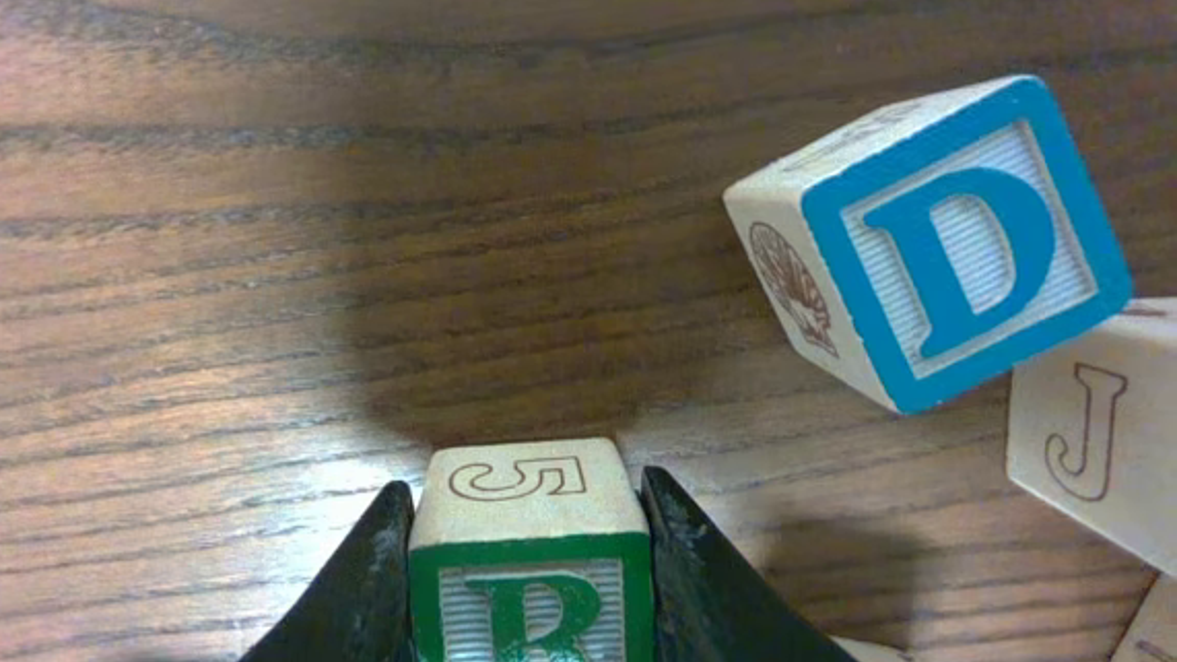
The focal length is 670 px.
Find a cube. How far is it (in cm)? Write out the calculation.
Position in the image: (528, 543)
Endpoints: (409, 552), (650, 552)
Size in pixels = 650 - 409 = 241 px
Actual size ≈ 2.9 cm
Depth = focal length × actual size / size in pixels = 670 × 2.9 / 241 = 8.1 cm
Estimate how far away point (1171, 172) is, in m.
0.102
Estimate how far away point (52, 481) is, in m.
0.114
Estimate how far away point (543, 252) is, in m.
0.107
